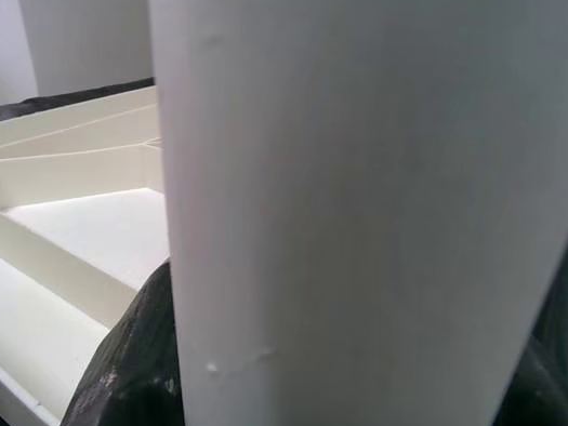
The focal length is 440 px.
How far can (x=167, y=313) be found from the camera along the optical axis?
0.063 m

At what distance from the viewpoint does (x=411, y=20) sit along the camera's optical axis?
0.139ft

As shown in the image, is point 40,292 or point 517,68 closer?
point 517,68

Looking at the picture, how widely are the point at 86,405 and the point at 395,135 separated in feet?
0.169

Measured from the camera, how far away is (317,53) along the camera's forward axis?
0.044 m

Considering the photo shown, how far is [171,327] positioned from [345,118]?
38 mm

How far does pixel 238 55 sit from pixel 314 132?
0.45 inches

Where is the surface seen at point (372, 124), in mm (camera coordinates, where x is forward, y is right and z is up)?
(45, 9, 9)

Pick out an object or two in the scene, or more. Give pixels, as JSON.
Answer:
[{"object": "leg", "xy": [368, 227]}]

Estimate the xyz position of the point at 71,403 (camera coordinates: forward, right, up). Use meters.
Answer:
(0.062, -0.031, -0.028)

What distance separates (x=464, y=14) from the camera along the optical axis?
4.3cm

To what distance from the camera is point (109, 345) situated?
0.215 feet

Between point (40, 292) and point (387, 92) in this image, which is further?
point (40, 292)

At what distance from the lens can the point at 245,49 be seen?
0.149 feet

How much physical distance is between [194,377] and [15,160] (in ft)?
0.771

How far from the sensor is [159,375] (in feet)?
0.182

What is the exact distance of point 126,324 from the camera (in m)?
0.065
